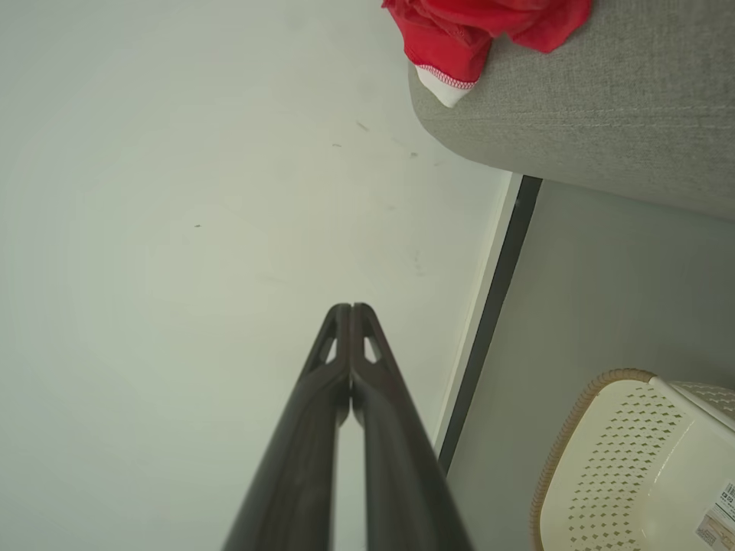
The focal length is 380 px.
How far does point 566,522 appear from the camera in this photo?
1.476 ft

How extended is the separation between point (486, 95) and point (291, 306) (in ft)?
1.637

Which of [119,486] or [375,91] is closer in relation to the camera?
[375,91]

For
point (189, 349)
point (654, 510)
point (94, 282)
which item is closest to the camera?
point (654, 510)

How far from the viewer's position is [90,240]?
58.1 centimetres

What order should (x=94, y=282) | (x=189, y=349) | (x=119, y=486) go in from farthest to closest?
(x=119, y=486)
(x=189, y=349)
(x=94, y=282)

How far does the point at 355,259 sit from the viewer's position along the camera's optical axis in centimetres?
66.6

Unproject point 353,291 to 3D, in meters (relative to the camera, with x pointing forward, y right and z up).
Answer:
(0.690, -0.026, -0.029)

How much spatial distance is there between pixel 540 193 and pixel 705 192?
536 millimetres

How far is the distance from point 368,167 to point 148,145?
0.325m

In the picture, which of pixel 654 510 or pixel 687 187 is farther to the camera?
pixel 654 510

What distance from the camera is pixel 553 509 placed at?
0.451 meters

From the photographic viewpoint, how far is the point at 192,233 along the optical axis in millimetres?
606

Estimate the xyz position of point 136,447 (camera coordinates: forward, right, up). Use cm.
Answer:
(74.5, -48.5, -35.9)

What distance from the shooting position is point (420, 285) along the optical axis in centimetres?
70.8

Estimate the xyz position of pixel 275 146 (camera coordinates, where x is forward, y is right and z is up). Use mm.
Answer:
(577, -139, 194)

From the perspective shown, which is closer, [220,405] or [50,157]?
[50,157]

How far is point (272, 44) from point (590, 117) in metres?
0.470

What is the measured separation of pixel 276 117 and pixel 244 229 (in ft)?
0.585

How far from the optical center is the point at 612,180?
24.2 centimetres

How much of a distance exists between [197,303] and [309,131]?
348 mm

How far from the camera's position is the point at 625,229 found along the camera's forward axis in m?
0.522

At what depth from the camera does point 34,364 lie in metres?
0.637
